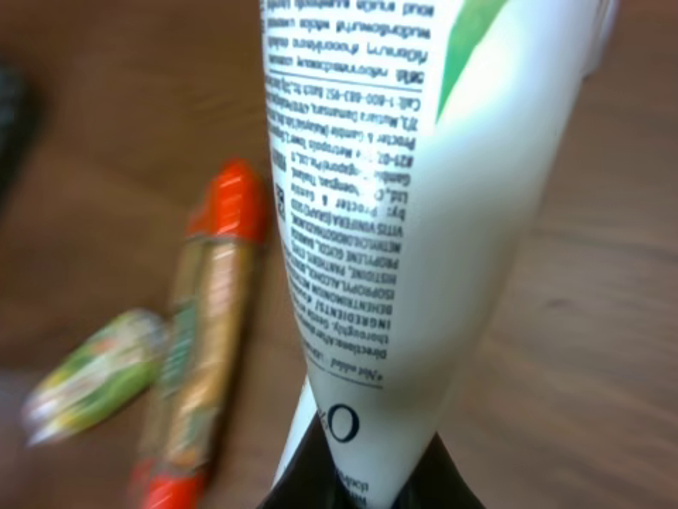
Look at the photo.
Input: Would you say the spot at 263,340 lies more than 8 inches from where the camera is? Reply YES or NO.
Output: YES
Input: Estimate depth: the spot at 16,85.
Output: ~19.8 inches
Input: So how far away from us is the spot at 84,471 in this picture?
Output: ~17.5 inches
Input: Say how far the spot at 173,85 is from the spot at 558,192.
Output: ~15.8 inches
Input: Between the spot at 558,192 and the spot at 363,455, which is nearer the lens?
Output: the spot at 363,455
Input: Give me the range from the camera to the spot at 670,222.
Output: ~12.8 inches
